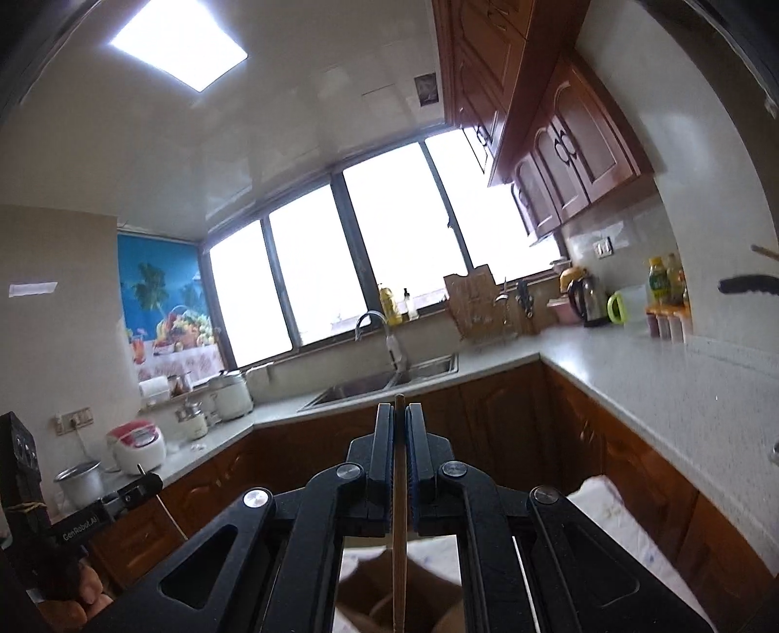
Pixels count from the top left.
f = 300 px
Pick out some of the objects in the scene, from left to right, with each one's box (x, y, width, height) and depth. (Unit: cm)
- stainless steel sink: [303, 355, 155, 54]; 152.9 cm
- silver faucet: [355, 310, 54, 62]; 166.0 cm
- yellow bottle: [379, 286, 23, 40]; 179.3 cm
- black electric kettle: [567, 274, 42, 53]; 114.7 cm
- plastic pitcher: [607, 285, 42, 46]; 79.5 cm

